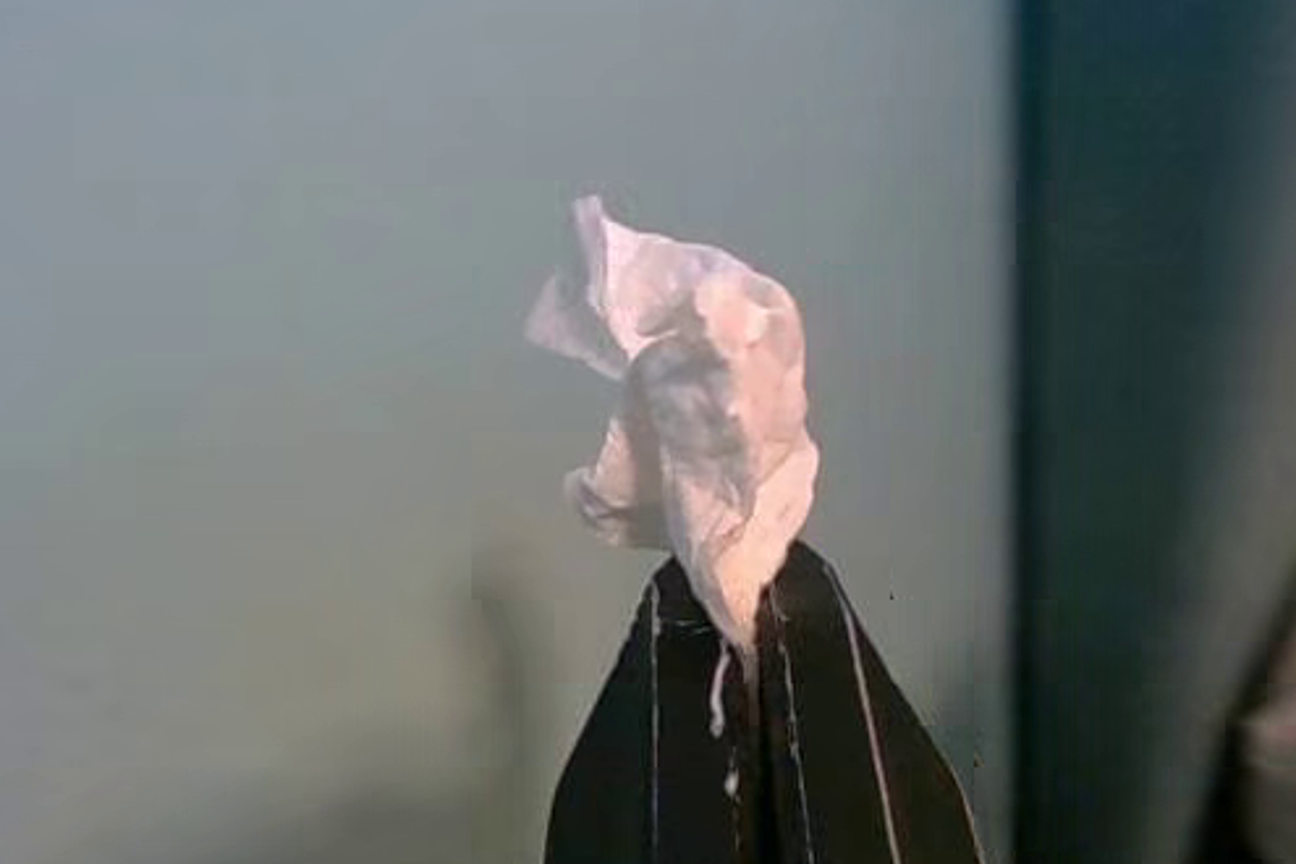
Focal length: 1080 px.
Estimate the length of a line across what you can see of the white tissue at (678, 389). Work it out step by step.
Physical size ≈ 2.9 cm
Opposite edges: (615, 542), (733, 257)
Size in pixels = √((733 − 615)² + (542 − 257)²) = 308 px
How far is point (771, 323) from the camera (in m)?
0.093
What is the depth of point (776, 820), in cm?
7.4
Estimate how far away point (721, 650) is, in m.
0.087
